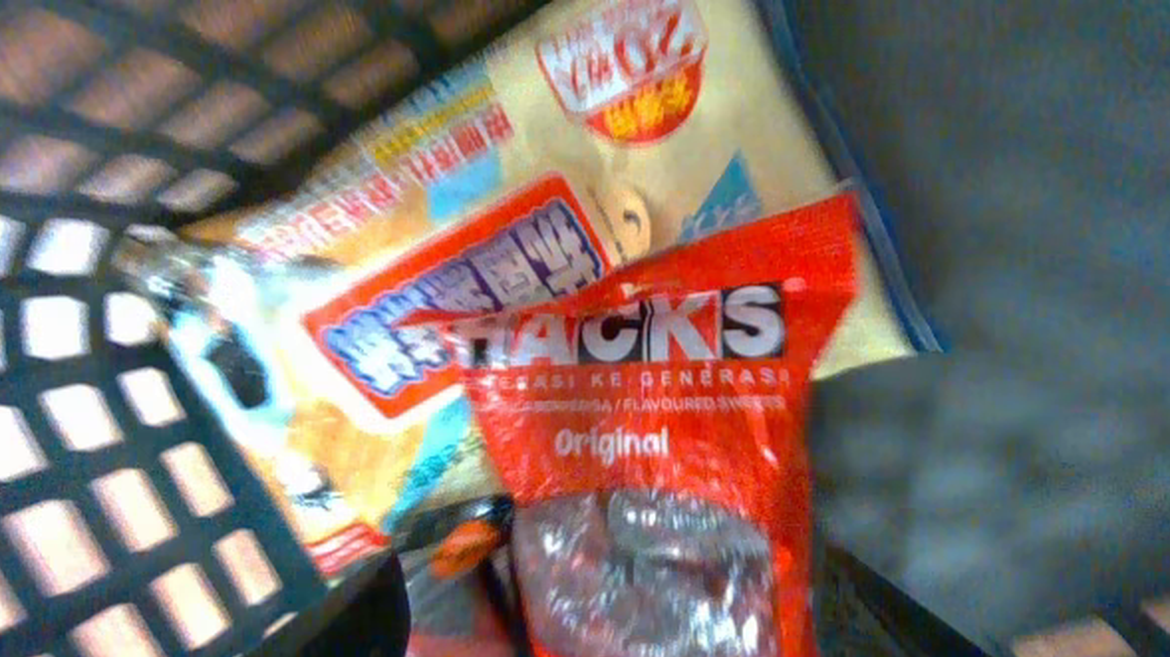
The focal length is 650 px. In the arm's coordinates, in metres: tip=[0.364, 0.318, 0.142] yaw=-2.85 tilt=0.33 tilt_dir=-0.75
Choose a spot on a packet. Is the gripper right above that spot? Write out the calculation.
Packet: pixel (610, 139)
Where the gripper would land: (660, 445)
Error right in the picture ~ -0.014 m
Error up in the picture ~ 0.075 m
Picture right, in the arm's axes = (cos(yaw), sin(yaw)) = (cos(-2.85), sin(-2.85)) = (-0.958, -0.287)
Picture up, in the arm's axes = (-sin(yaw), cos(yaw)) = (0.287, -0.958)
Move = error right * picture right + error up * picture up = -0.014 * (-0.958, -0.287) + 0.075 * (0.287, -0.958) = (0.035, -0.068) m
Target = tip + move = (0.364, 0.318) + (0.035, -0.068) = (0.399, 0.250) m
Length of the move = sqrt(0.035**2 + (-0.068)**2) = 0.076 m
Lined up (within 0.02 m)? 0.076 >= 0.02, so no
